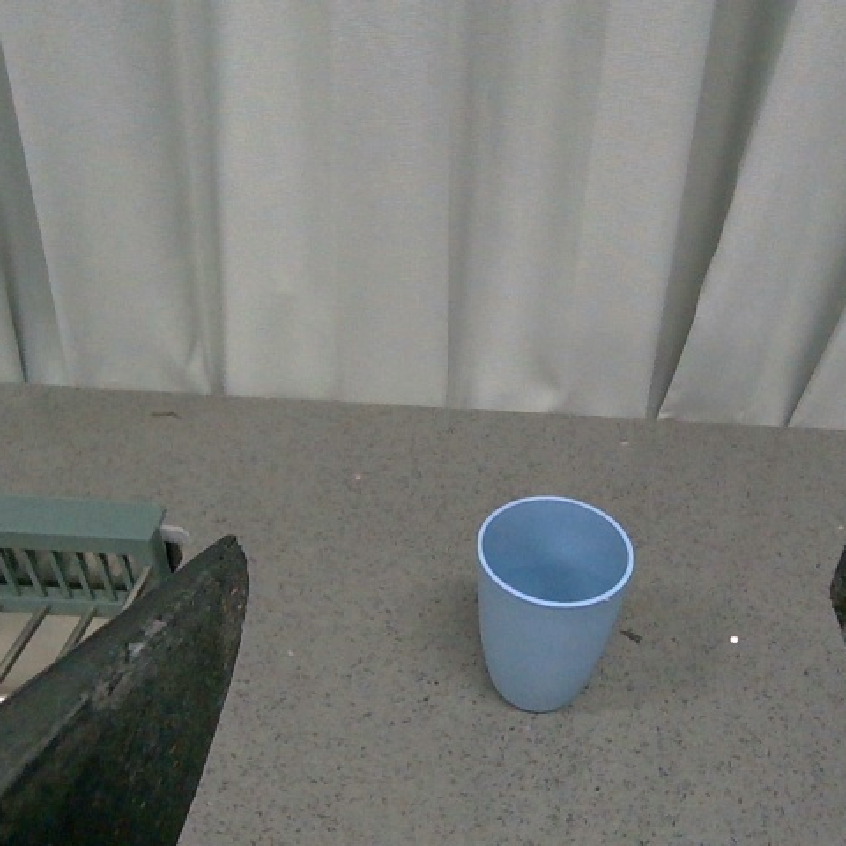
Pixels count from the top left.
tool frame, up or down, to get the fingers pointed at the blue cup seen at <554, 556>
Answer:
Down.
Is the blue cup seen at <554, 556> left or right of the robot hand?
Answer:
Right.
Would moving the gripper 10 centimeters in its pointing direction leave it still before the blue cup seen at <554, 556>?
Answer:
Yes.
